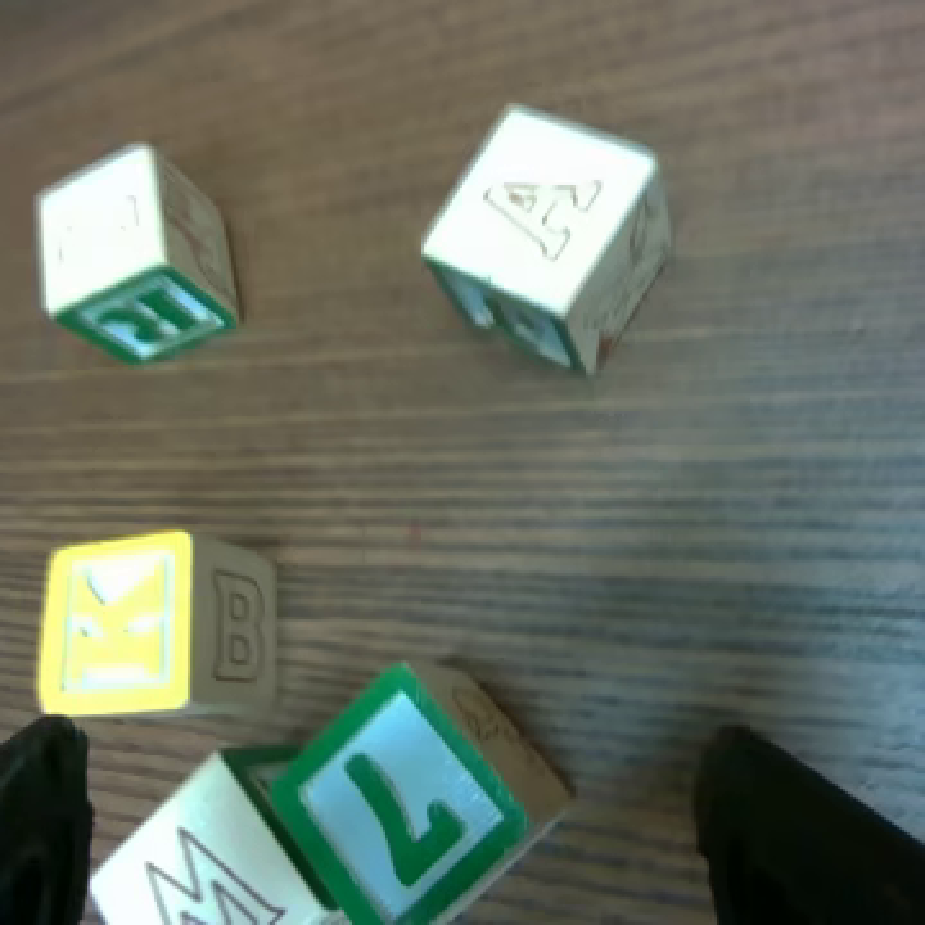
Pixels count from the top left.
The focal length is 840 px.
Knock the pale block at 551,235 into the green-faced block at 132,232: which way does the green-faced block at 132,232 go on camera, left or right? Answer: left
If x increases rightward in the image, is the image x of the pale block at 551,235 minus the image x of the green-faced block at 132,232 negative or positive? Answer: positive
